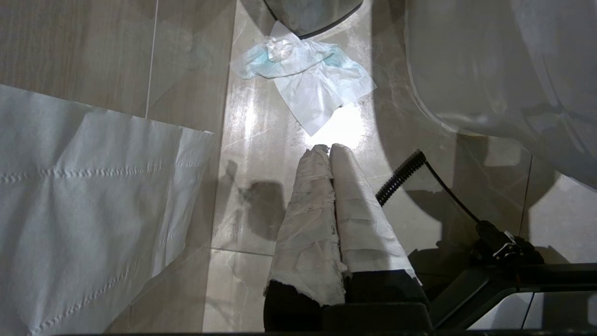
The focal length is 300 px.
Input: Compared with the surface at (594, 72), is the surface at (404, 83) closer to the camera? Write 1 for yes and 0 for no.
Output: 0
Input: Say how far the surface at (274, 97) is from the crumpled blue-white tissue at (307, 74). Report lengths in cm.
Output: 8 centimeters.
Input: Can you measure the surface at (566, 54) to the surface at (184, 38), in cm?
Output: 39 centimeters.
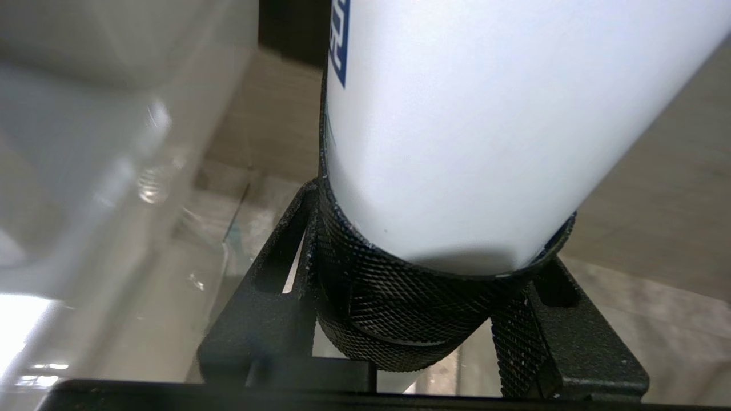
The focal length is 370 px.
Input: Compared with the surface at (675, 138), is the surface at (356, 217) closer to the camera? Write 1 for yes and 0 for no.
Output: 1
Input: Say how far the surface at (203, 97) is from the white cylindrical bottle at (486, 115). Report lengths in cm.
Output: 21 centimeters.
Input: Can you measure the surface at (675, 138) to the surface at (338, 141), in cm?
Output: 41 centimeters.
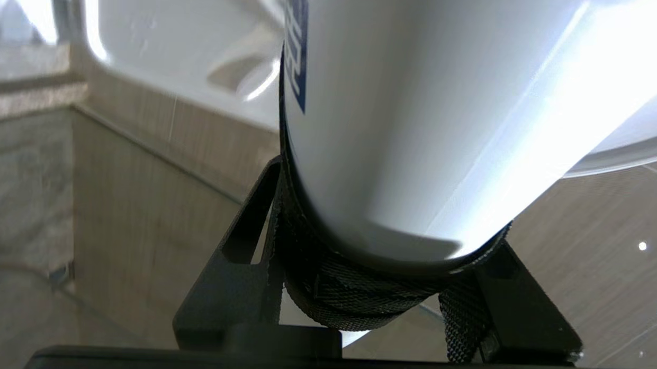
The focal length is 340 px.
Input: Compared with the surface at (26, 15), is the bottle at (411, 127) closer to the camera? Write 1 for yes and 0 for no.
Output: 1
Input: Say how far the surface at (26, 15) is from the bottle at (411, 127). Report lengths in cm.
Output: 35 centimeters.
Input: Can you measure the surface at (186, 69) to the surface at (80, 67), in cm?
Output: 63 centimeters.
